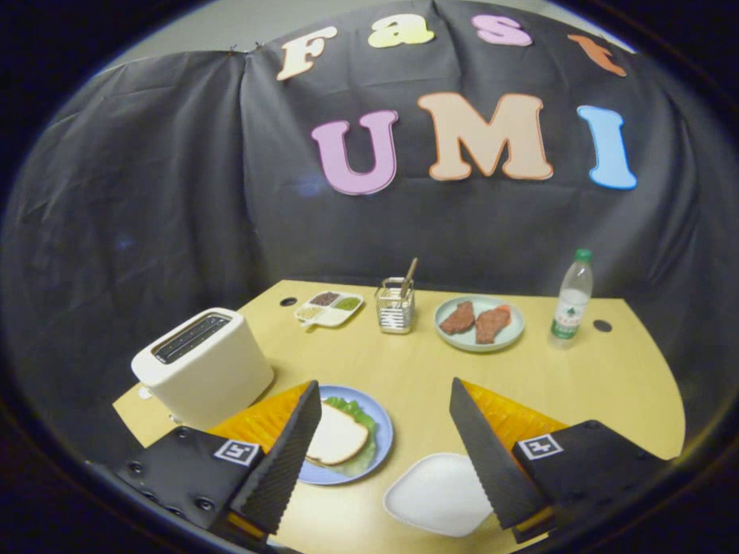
**The surface at x=173, y=341 and the surface at x=442, y=433: distance? Round it. Say it as you would aloud.**
Forty-five centimetres

**Is the surface at x=173, y=341 less than 50 centimetres from the camera? (Y/N)**
Y

**How far does the camera sit from the surface at x=252, y=118? Round it. Say it as you would aloud.**
Seventy-seven centimetres

**Ranking the surface at x=565, y=299 and the surface at x=442, y=433 by distance from the camera, which comes out farther?**
The surface at x=565, y=299

